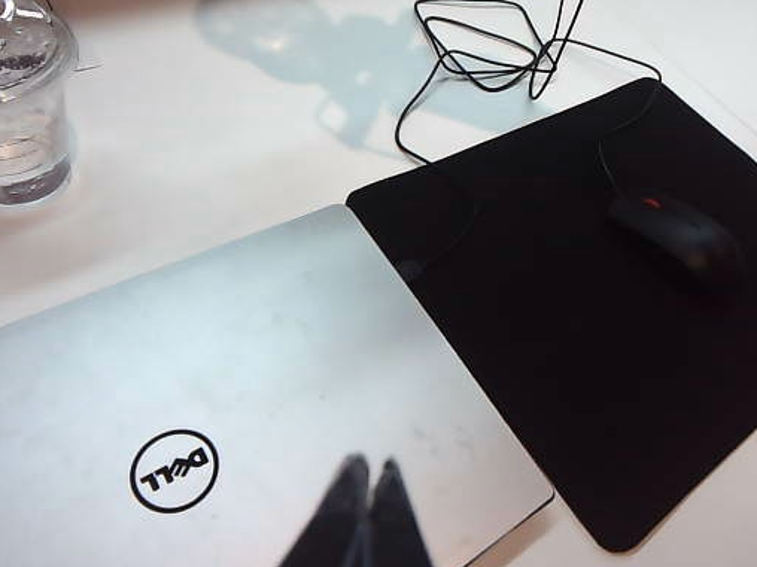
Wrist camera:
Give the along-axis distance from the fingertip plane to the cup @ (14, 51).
0.294m.
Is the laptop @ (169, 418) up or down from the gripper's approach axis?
Down.
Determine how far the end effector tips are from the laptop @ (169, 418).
0.292m.
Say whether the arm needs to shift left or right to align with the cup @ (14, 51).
Left.
